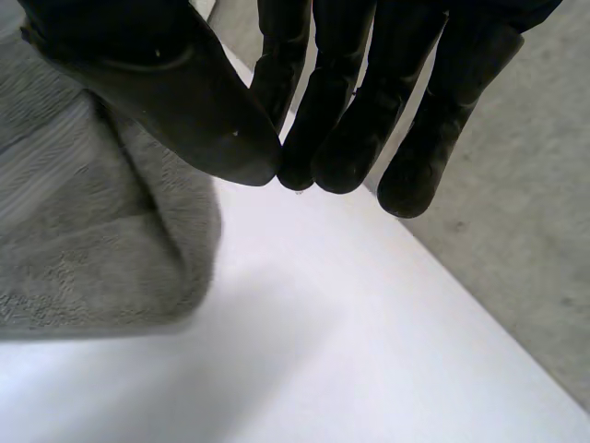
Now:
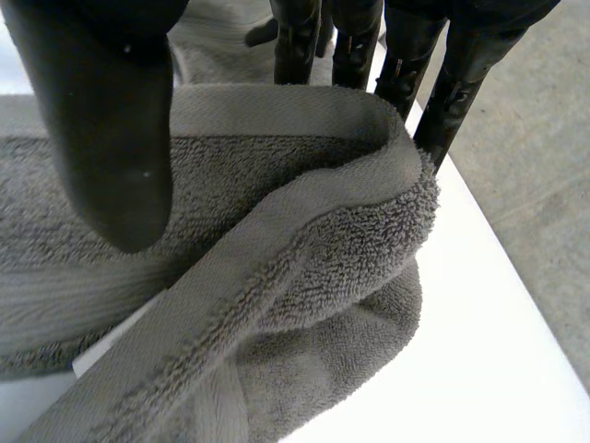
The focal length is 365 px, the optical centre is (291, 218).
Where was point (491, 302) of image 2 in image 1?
[371, 248]
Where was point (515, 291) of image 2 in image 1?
[391, 229]
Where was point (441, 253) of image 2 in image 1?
[315, 222]
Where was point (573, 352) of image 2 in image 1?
[448, 261]
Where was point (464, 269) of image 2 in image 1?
[340, 228]
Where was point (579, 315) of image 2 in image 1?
[443, 230]
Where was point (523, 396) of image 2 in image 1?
[415, 319]
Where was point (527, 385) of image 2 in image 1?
[417, 308]
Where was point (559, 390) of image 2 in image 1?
[443, 299]
